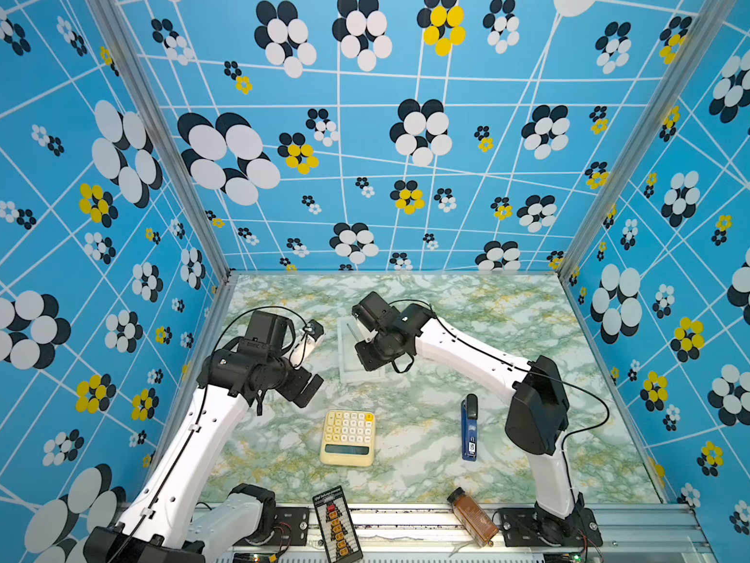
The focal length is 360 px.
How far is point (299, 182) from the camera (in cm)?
100.7
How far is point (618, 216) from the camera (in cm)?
99.4
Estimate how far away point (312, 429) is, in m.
0.888
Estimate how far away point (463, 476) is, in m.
0.819
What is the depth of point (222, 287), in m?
1.251
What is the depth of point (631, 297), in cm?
95.3
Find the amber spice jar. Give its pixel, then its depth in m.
(481, 528), 0.711 m
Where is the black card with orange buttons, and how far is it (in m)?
(332, 512), 0.749 m
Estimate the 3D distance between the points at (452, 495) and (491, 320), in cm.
52.7
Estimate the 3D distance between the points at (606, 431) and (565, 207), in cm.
63.2
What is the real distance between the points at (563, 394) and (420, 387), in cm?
45.9
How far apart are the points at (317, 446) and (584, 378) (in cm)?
73.5
